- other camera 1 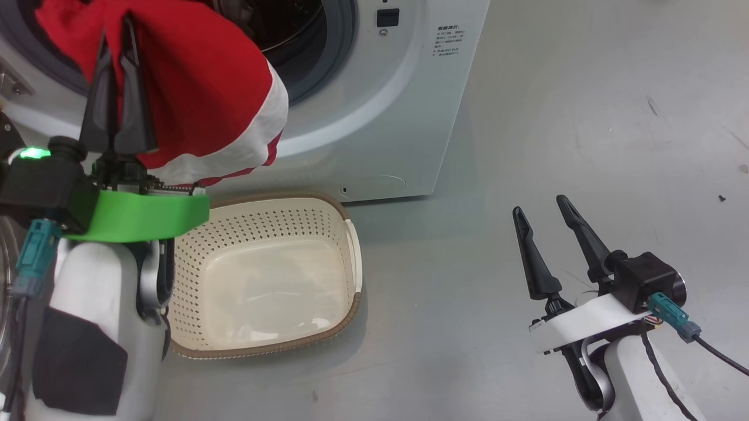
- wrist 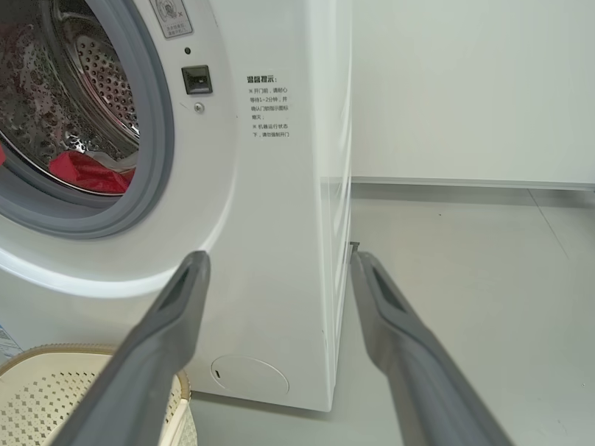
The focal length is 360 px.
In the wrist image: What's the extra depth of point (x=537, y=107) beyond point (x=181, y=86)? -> approx. 50.9 cm
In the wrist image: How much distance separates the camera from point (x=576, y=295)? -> approx. 69.7 cm
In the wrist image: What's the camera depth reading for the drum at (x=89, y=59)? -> approx. 66.9 cm
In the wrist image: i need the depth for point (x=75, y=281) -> approx. 43.7 cm
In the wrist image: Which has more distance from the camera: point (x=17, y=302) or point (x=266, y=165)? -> point (x=17, y=302)
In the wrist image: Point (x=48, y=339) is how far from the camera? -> approx. 50.5 cm
